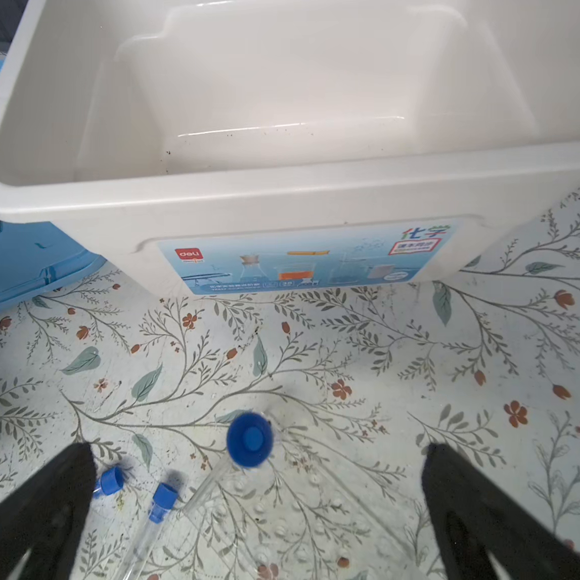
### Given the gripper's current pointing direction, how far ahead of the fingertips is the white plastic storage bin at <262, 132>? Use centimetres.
33.6

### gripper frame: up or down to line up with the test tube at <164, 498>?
down

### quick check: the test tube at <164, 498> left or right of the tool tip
left

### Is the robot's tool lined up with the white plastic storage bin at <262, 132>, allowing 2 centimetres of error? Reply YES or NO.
NO.

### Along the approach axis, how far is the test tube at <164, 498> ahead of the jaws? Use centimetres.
8.4

